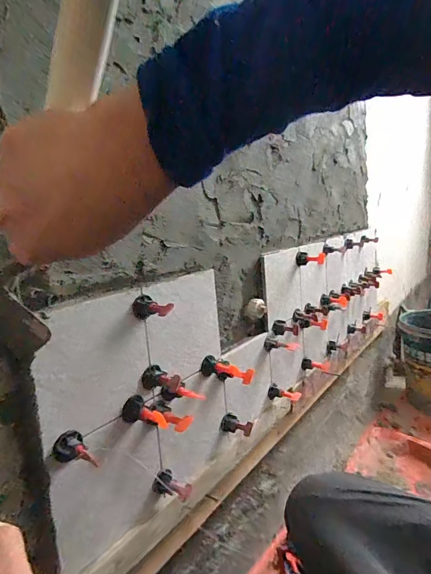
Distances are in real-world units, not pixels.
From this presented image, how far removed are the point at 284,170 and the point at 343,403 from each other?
80.7cm

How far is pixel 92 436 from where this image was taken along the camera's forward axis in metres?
0.434

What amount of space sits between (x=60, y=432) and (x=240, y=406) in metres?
0.368

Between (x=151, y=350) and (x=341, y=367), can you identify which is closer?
(x=151, y=350)

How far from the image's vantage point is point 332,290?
3.233 feet

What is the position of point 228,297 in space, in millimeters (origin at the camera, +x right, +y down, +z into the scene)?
(23, 18, 651)

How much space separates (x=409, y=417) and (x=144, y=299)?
123.4cm

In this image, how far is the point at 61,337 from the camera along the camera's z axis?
1.314 feet

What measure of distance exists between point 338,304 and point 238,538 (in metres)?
0.555

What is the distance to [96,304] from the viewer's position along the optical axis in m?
0.426

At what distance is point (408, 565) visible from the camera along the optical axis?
428mm

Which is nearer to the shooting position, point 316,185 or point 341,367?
point 316,185

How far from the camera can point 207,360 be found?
0.586 m

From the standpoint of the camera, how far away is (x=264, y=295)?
0.724 meters

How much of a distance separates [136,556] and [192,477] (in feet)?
0.399

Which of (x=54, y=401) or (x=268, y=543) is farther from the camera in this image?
(x=268, y=543)

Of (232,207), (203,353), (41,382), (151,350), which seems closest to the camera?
(41,382)

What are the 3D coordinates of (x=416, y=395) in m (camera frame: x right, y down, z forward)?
(0.743, 0.400, 1.380)

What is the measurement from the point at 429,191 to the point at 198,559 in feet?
6.411

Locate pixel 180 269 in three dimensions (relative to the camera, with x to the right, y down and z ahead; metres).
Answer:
(-0.051, -0.027, 0.548)

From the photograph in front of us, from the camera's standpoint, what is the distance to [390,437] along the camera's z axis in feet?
3.919

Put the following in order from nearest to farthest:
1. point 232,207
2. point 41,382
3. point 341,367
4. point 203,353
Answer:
point 41,382 → point 203,353 → point 232,207 → point 341,367

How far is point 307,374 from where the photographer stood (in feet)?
2.862
